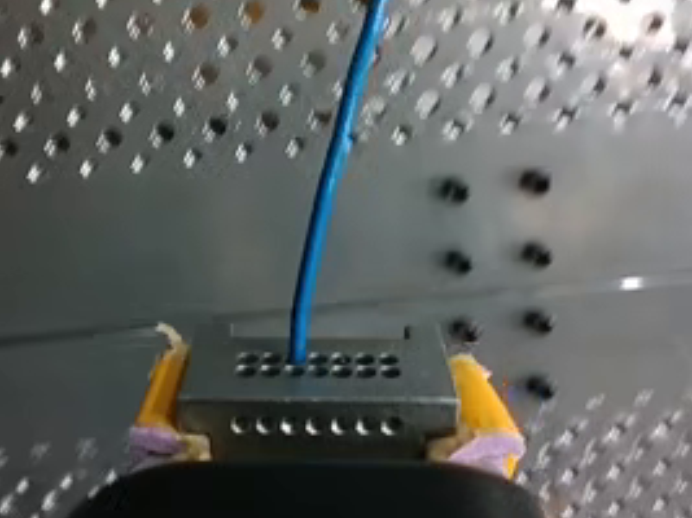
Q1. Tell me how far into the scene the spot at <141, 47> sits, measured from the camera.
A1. 279 millimetres

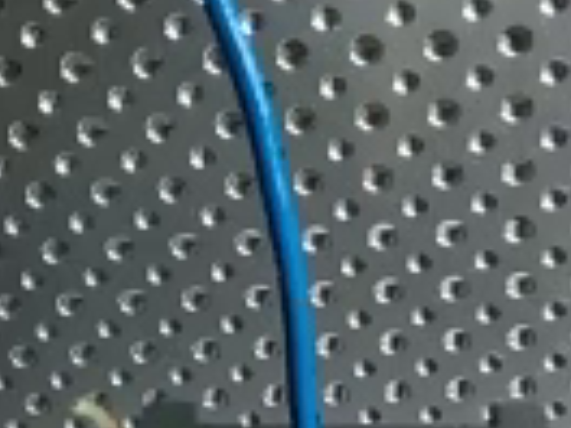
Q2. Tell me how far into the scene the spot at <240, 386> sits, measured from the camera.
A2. 423 millimetres

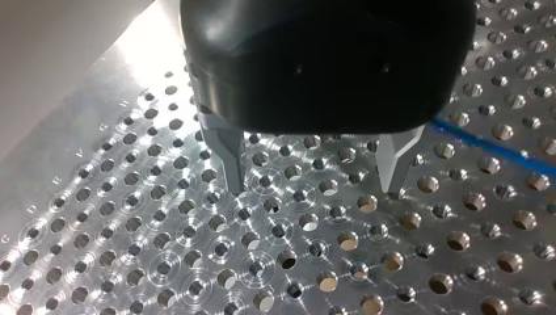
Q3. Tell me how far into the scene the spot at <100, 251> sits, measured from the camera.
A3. 200 millimetres

